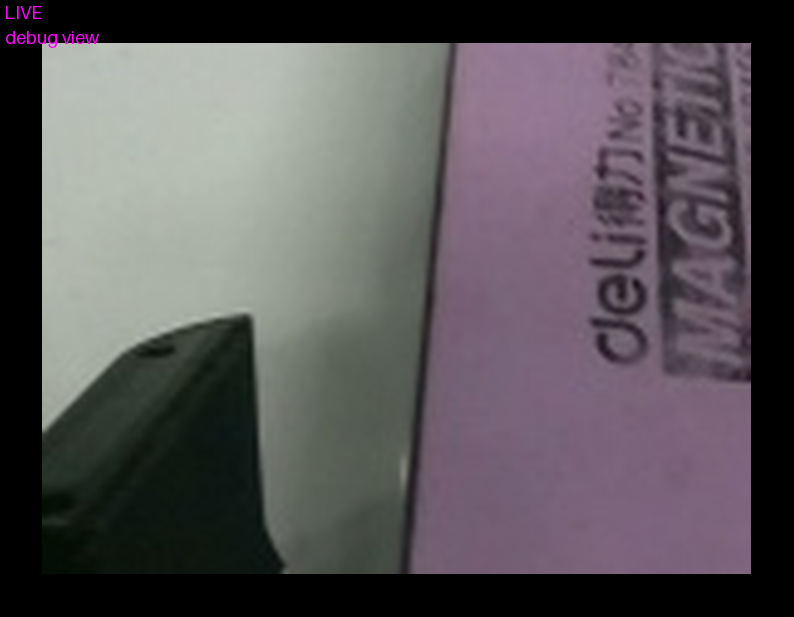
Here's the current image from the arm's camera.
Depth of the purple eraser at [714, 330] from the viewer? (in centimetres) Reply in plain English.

The camera is 9.2 cm from the purple eraser at [714, 330].

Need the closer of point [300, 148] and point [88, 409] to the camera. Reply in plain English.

Point [88, 409], I think.

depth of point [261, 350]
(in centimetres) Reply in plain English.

It's about 13.5 cm away.

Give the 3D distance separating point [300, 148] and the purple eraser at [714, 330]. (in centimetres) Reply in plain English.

~7.3 cm

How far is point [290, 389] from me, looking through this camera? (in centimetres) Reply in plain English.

About 13.2 cm from the camera.

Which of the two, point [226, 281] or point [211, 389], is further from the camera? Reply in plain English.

Point [226, 281] is deeper.

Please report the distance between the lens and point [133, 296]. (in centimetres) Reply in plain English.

13.7 cm, roughly.

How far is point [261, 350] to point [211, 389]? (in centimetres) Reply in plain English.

Just about 4.8 cm.

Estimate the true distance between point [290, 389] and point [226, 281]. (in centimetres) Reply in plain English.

Just about 1.7 cm.

